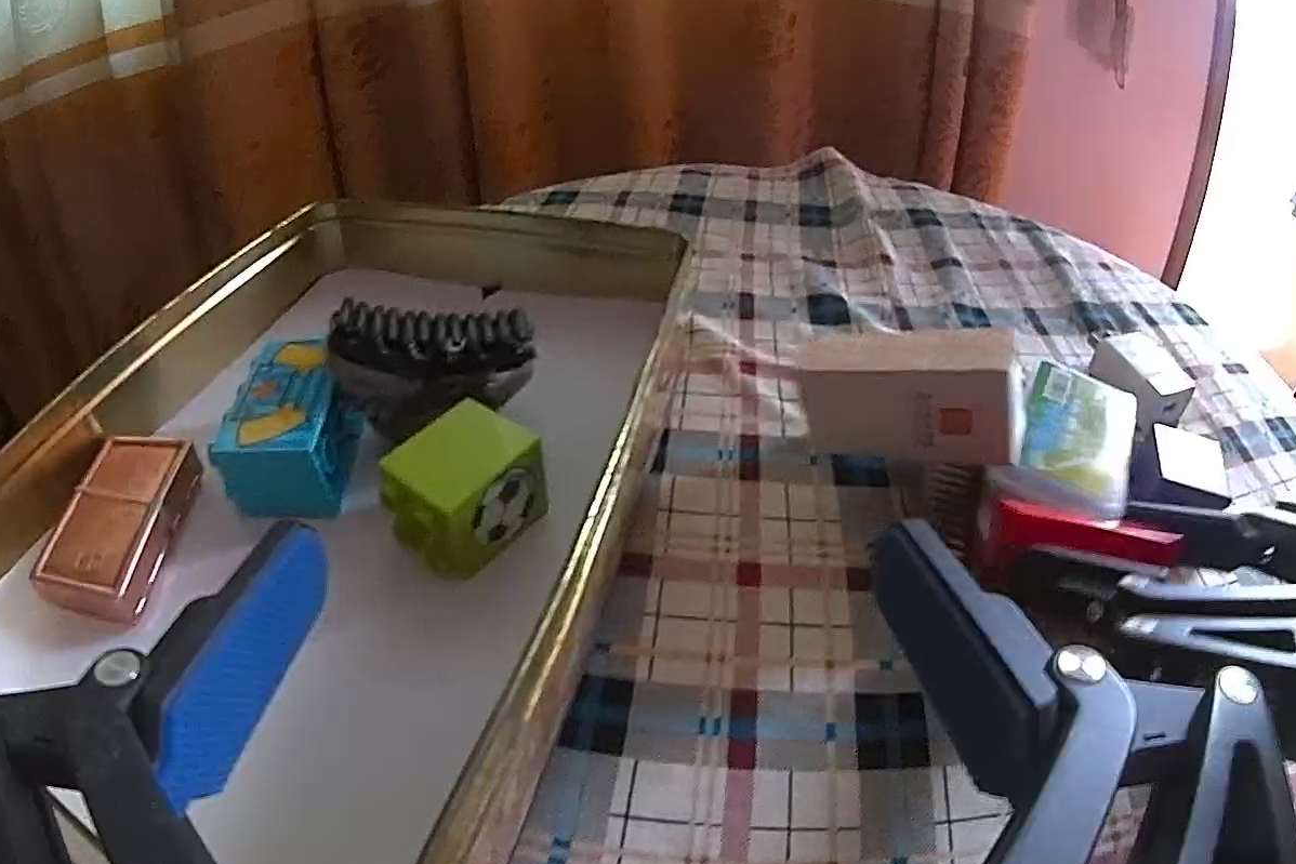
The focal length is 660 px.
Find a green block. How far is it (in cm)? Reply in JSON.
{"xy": [463, 483], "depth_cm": 17.5}
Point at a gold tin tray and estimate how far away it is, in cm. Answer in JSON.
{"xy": [193, 336], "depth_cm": 24.7}
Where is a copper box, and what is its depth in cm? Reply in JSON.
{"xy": [96, 567], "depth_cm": 15.4}
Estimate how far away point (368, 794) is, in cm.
12.7
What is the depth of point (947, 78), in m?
0.582
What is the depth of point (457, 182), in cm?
72.4
